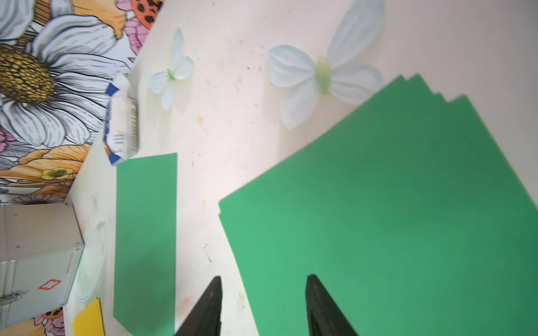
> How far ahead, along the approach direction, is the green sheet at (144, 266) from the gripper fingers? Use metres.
0.17
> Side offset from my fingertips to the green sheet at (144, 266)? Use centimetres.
left: 21
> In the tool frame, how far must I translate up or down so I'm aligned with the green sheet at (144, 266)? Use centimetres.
down: 19
